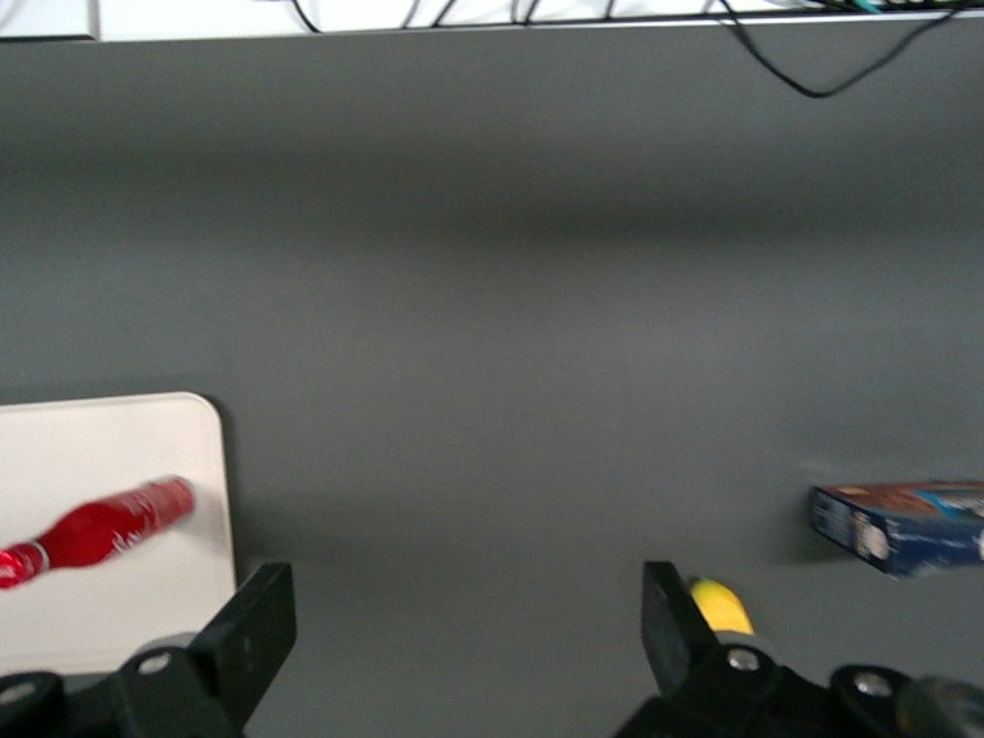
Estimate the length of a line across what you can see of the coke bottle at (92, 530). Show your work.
Actual size ≈ 4.4 cm
Edge pixels: (81, 507), (107, 559)
Size in the image = √((107 - 81)² + (559 - 507)²) = 58 px
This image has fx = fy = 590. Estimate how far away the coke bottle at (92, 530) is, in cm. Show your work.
Depth = focal length · actual size / size in the image = 590 · 4.4 / 58 = 44.8 cm
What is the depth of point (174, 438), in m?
0.58
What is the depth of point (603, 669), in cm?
57.4
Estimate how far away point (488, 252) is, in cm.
57.0
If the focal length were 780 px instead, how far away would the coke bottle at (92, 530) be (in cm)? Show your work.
Depth = focal length · actual size / size in the image = 780 · 4.4 / 58 = 59.2 cm
